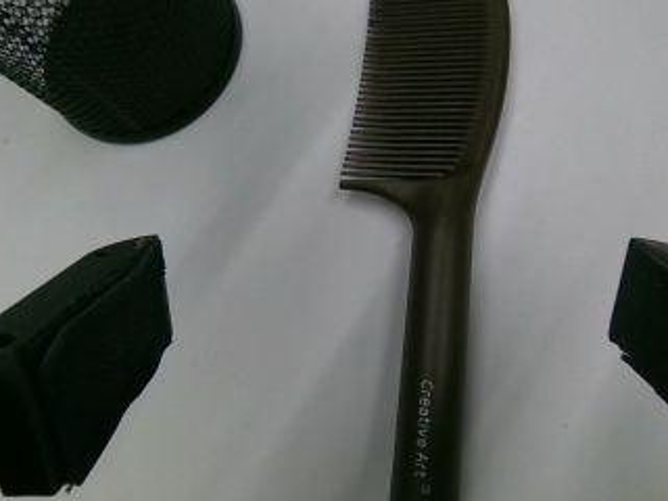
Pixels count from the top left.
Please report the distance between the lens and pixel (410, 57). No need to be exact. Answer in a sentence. From the viewpoint of this photo, pixel (410, 57) is 162 millimeters away.
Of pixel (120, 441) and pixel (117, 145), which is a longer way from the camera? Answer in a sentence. Of pixel (120, 441) and pixel (117, 145), the one farther from the camera is pixel (117, 145).
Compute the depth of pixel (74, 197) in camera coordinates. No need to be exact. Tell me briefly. The picture puts pixel (74, 197) at a depth of 180 millimeters.
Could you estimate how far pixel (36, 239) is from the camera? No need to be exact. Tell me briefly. The picture puts pixel (36, 239) at a depth of 179 millimeters.
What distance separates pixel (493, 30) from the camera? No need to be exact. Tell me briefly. The z-distance from the camera to pixel (493, 30) is 157 millimeters.
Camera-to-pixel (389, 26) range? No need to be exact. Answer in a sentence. Seen from the camera, pixel (389, 26) lies at a depth of 168 millimeters.
